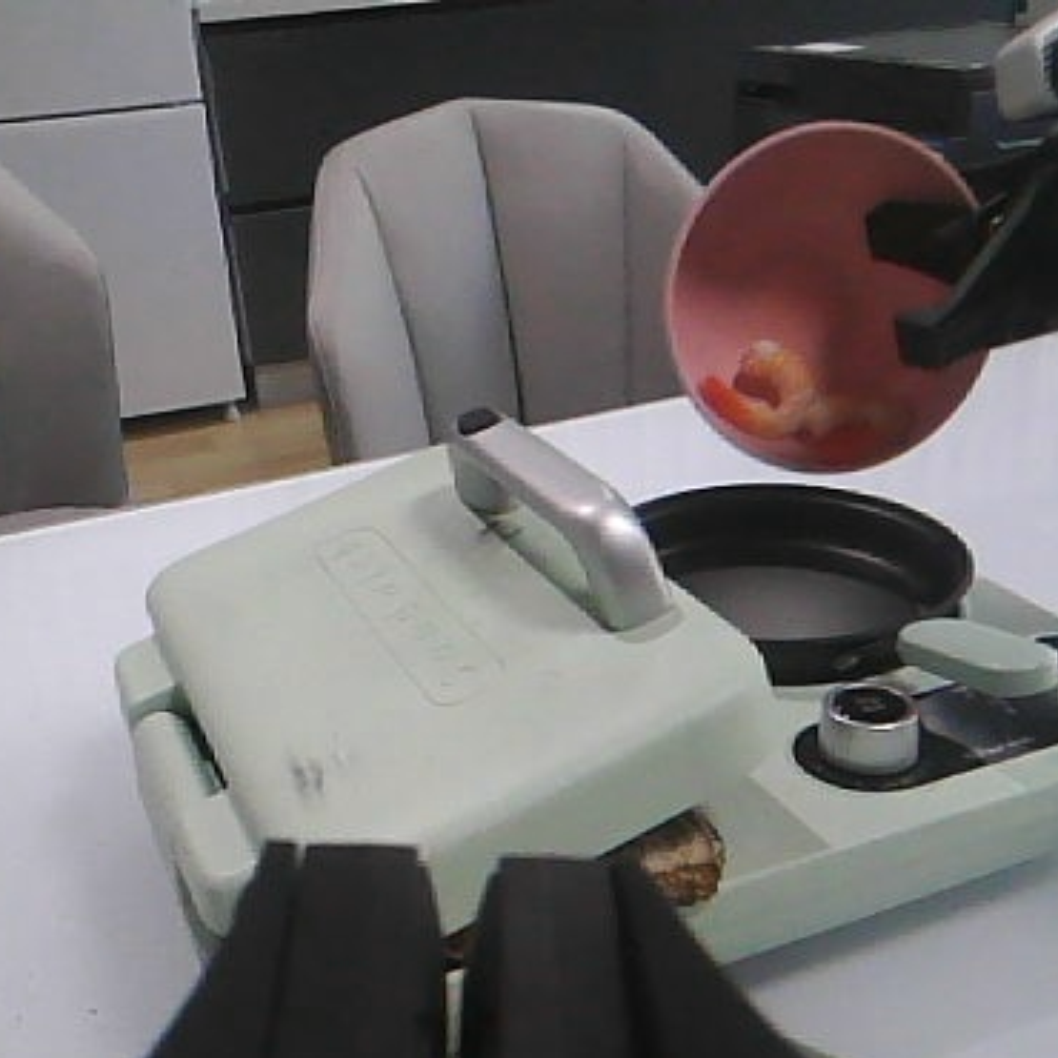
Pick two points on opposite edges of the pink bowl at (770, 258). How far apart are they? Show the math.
Physical size ≈ 13.1 cm
Edge pixels: (813, 124), (832, 469)
Size in the image = √((832 - 813)² + (469 - 124)²) = 346 px
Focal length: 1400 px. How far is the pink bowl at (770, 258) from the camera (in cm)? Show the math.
Depth = focal length × physical size / size in the image = 1400 × 13.1 / 346 = 53.0 cm
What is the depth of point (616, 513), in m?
0.45
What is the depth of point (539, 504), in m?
0.47
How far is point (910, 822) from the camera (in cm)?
46.6
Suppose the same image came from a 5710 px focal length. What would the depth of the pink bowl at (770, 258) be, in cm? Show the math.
Depth = focal length × physical size / size in the image = 5710 × 13.1 / 346 = 216.2 cm
